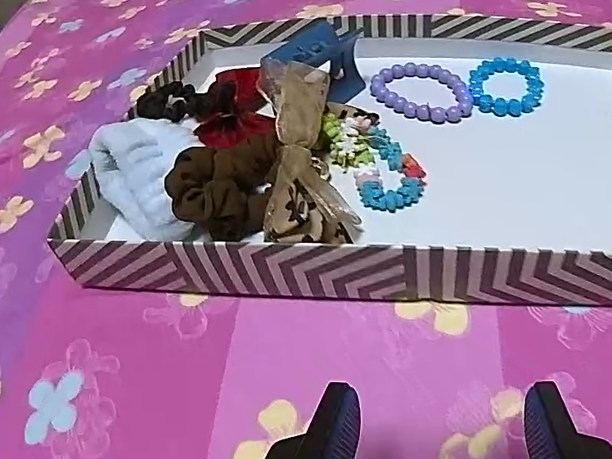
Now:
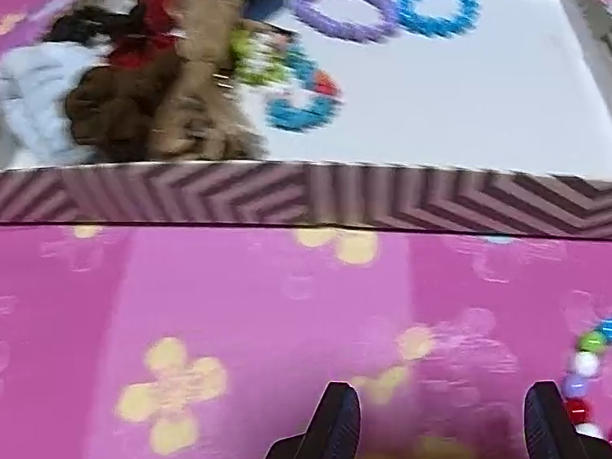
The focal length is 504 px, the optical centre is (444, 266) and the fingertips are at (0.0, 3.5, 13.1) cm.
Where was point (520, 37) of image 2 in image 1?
[583, 115]
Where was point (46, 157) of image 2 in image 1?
[147, 229]
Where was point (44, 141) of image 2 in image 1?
[145, 214]
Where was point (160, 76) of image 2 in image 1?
[257, 158]
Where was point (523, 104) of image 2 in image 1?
[591, 181]
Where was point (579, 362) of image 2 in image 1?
out of view
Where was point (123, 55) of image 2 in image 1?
[211, 132]
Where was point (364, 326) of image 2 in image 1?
[461, 390]
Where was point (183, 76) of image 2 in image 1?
[281, 159]
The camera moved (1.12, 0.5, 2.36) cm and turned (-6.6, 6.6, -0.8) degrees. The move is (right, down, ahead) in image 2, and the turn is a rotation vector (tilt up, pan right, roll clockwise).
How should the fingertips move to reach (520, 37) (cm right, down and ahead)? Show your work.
Same point in image 1: (583, 115)
Lens distortion: too large to triangulate
Depth ≈ 28.5 cm
Right of the camera ≈ 4.7 cm
Down from the camera ≈ -14.1 cm
Offset = (right, down, depth) - fingertips = (4.7, -14.1, 28.5) - (0.0, 3.5, 13.1) = (4.7, -17.6, 15.4) cm
Between the fingers? no
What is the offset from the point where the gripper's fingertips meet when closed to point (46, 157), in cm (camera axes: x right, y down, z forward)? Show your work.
Same point in image 1: (147, 229)
Lens distortion: too large to triangulate
Depth ≈ 17.7 cm
Right of the camera ≈ -18.6 cm
Down from the camera ≈ -5.1 cm
Offset = (right, down, depth) - fingertips = (-18.6, -5.1, 17.7) - (0.0, 3.5, 13.1) = (-18.6, -8.6, 4.6) cm
Between the fingers? no
